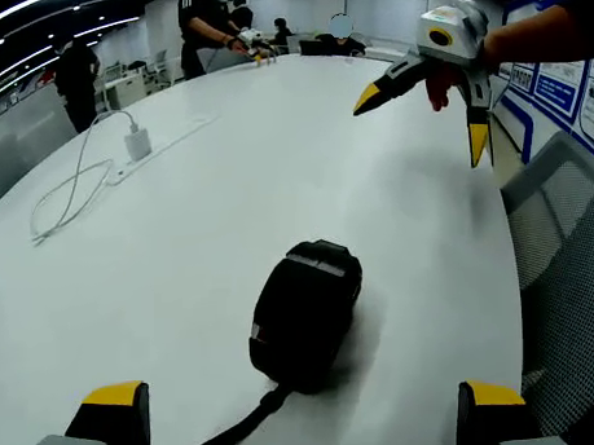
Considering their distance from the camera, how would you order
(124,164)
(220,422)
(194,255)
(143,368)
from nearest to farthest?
(220,422)
(143,368)
(194,255)
(124,164)

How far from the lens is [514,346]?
0.168 metres

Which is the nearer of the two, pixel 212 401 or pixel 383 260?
pixel 212 401

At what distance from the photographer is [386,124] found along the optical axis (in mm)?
530

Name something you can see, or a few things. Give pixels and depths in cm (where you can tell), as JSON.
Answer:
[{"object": "mesh chair", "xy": [592, 258]}, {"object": "tape measure", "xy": [304, 312], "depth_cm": 12.0}]

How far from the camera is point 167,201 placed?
338 mm

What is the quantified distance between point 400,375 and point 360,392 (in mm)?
32

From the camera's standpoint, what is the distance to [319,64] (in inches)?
49.96

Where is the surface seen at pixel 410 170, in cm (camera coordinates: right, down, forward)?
(16.7, -8.2, 38.1)

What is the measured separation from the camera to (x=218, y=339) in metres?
0.191

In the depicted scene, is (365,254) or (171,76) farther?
(171,76)

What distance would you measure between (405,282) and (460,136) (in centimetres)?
46.6

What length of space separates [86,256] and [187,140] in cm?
30.7

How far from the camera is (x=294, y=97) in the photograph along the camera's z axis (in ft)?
2.255

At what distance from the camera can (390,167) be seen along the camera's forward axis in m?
0.384

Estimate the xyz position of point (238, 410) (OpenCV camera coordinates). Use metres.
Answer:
(-0.041, 0.123, 0.148)

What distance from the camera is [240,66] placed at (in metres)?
1.302

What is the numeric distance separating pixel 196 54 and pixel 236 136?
4.028ft
